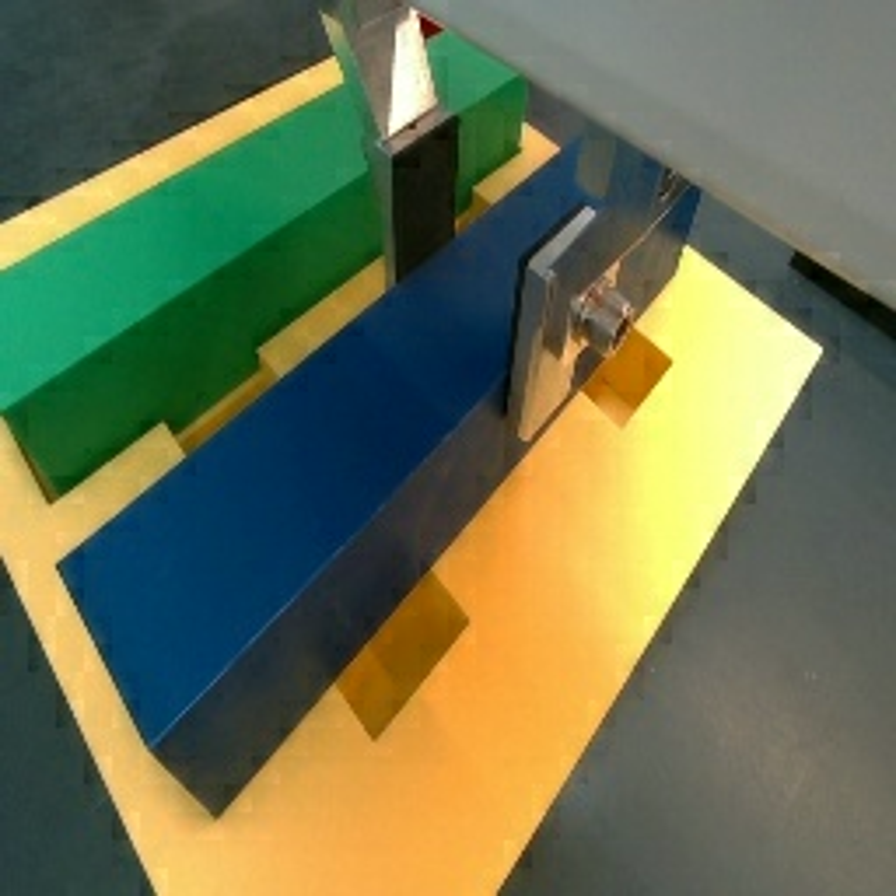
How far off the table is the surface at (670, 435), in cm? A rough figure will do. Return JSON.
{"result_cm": 5}
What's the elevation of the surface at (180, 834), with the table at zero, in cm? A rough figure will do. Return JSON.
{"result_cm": 5}
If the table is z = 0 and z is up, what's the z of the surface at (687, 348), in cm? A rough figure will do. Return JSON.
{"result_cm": 5}
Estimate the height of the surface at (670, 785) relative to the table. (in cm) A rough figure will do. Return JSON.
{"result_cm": 0}
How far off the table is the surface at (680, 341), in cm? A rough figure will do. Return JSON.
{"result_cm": 5}
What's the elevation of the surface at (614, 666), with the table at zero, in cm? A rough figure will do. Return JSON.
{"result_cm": 5}
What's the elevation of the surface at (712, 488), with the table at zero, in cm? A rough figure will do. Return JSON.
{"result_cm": 5}
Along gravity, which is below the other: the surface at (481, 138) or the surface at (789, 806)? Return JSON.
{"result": "surface at (789, 806)"}
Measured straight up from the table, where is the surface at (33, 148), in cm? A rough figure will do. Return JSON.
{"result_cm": 2}
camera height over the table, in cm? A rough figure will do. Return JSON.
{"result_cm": 18}
